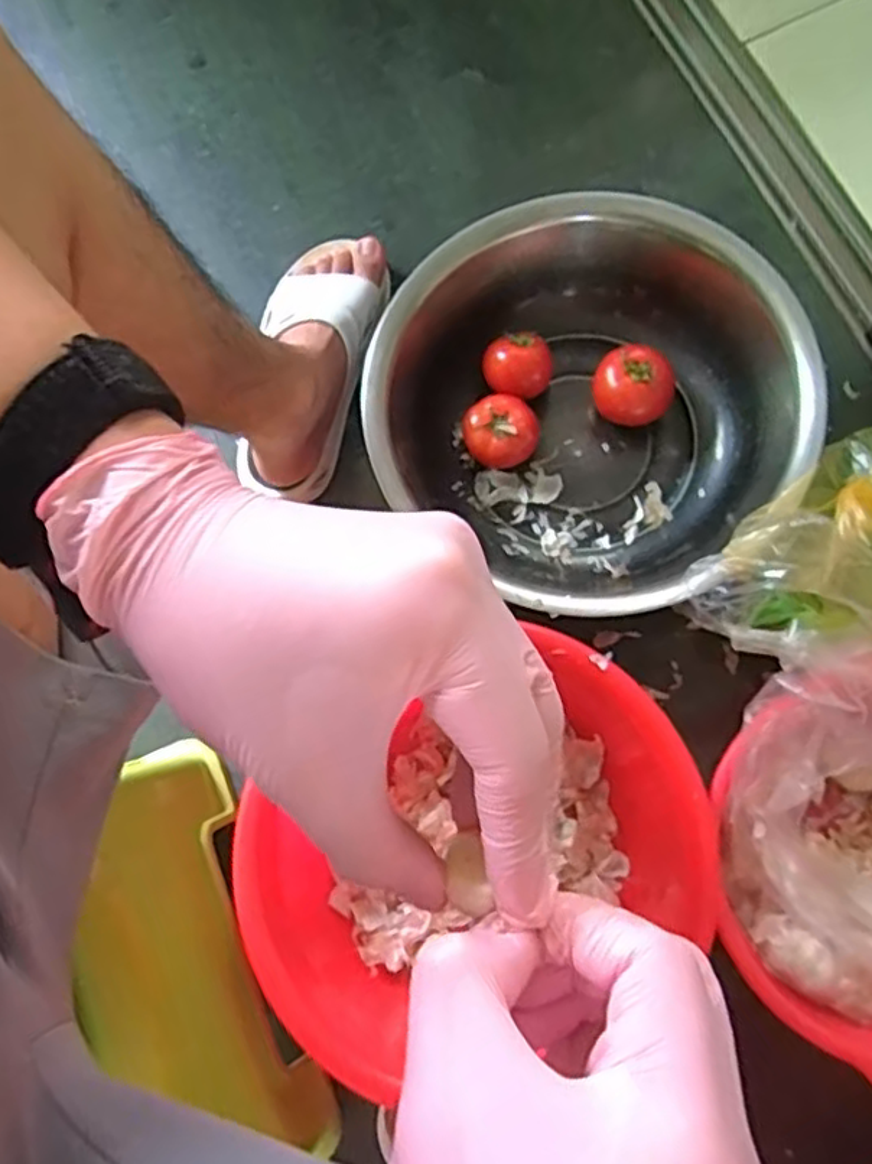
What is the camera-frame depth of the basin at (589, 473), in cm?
73.0
